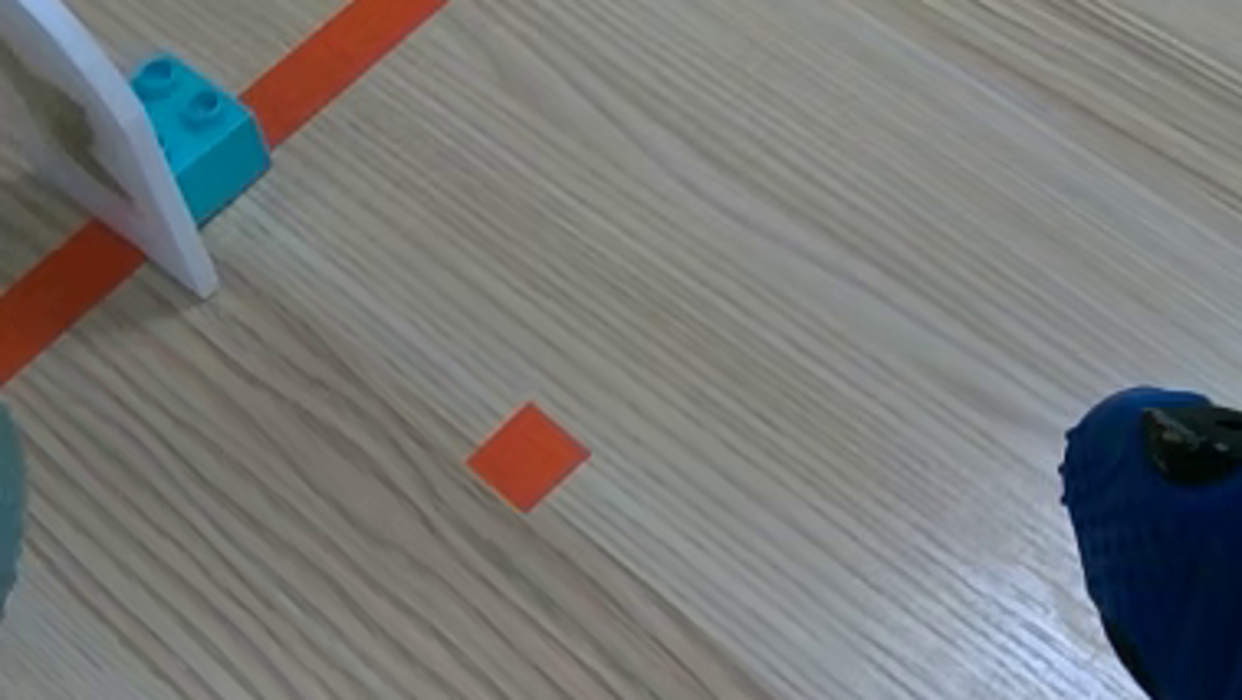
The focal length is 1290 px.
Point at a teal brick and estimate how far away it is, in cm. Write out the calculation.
Location: (202, 133)
Opposite edges: (171, 55), (236, 196)
Size in the image = sqrt((236 - 171)^2 + (196 - 55)^2) = 155 px
Real size ≈ 3.6 cm
Depth = focal length * real size / size in the image = 1290 * 3.6 / 155 = 30.0 cm
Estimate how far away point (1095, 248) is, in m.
0.30
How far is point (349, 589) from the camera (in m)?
0.27
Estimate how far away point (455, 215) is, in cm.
31.1
